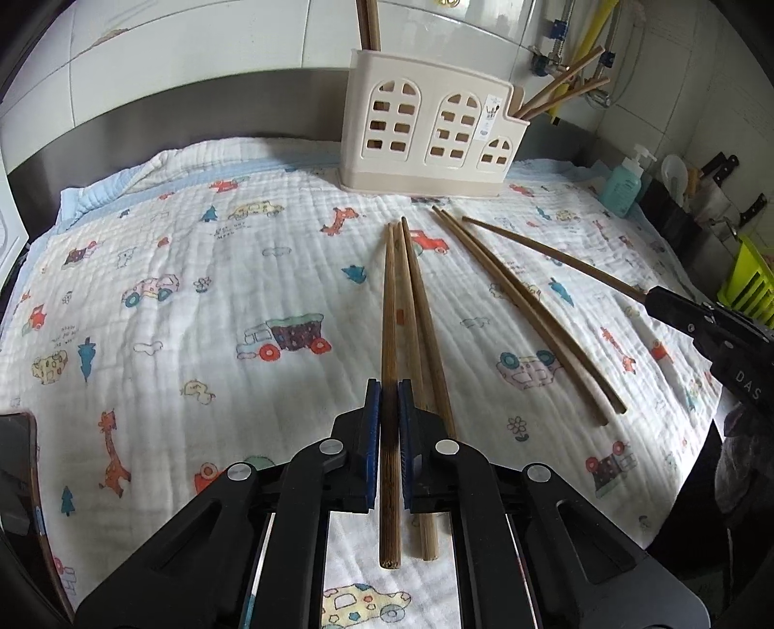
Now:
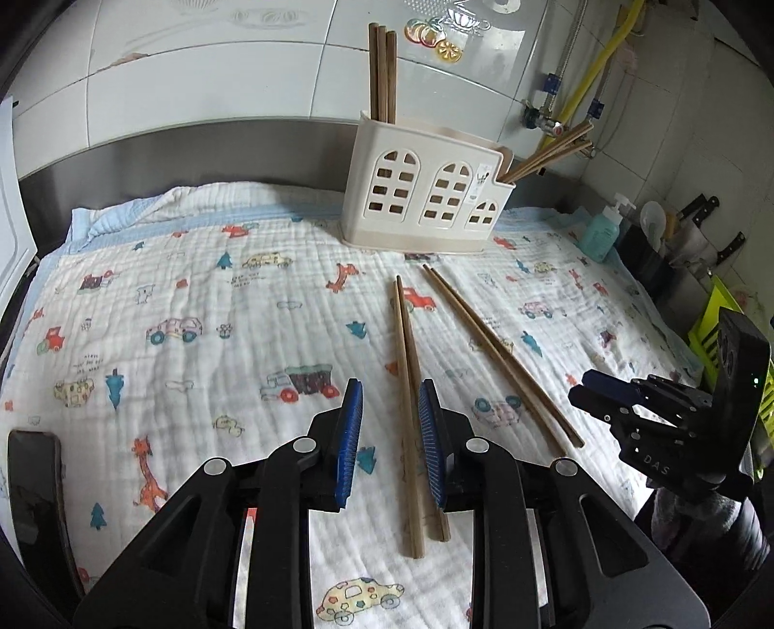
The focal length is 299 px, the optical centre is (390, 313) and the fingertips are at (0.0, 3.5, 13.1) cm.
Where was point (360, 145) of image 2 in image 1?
[353, 80]
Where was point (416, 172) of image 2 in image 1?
[417, 103]
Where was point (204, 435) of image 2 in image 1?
[170, 404]
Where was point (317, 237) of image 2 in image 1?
[312, 184]
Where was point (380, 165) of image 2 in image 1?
[376, 98]
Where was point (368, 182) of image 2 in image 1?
[364, 116]
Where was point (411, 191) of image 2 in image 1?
[414, 125]
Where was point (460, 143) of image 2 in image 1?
[465, 72]
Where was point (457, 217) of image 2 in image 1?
[468, 156]
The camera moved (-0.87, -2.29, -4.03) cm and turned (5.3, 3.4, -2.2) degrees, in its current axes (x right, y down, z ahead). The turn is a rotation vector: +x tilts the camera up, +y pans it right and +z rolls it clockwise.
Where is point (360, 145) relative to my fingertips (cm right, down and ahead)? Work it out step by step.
Match in image 1: (353, 80)
Lens distortion: too large to triangulate
Depth ~ 25.7 cm
Right of the camera ~ -2.9 cm
Down from the camera ~ -16.2 cm
From the fingertips = (right, down, depth) - fingertips = (-2.9, -16.2, 25.7) - (0.0, 3.5, 13.1) = (-2.9, -19.7, 12.6) cm
Is that point where the fingertips would close? no
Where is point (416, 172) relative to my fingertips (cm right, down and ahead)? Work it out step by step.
Match in image 1: (417, 103)
Lens distortion: too large to triangulate
Depth ~ 27.1 cm
Right of the camera ~ 2.6 cm
Down from the camera ~ -13.9 cm
From the fingertips = (right, down, depth) - fingertips = (2.6, -13.9, 27.1) - (0.0, 3.5, 13.1) = (2.6, -17.4, 14.0) cm
Is that point where the fingertips would close? no
